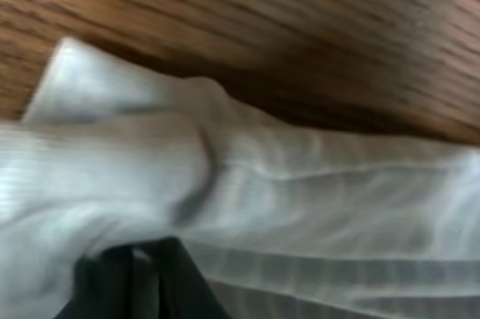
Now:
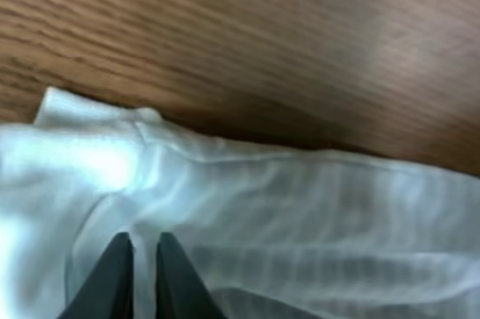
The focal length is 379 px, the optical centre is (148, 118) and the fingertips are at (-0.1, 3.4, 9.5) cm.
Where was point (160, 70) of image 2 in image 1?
[222, 8]
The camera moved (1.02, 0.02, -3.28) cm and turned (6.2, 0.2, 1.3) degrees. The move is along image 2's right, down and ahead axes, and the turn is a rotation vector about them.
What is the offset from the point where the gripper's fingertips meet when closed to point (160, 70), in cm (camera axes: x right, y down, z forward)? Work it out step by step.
Match in image 1: (222, 8)
Lens distortion: small
With the camera's turn undone = (222, 8) rotated by (-6.2, -0.2, -1.3) degrees = (217, 50)
Shift in x = 217 - 160 = 57 px
Pixels from centre = 217 - 148 = 69 px
Depth = (focal length · move right - pixels from centre · move ahead) / shift = (379 · 1.02 - 69 · (-3.28)) / 57 = (386.58 - (-226.32)) / 57 = 612.9 / 57 = 10.8 cm
Right of the camera = (x - centre x) · depth / focal length = (160 - 148) · 10.8 / 379 = 0.3 cm
Down from the camera = (y - centre y) · depth / focal length = (70 - 118) · 10.8 / 379 = -1.4 cm
Offset = (right, down, depth) - fingertips = (0.3, -1.4, 10.8) - (-0.1, 3.4, 9.5) = (0.4, -4.8, 1.3) cm
Between the fingers? no
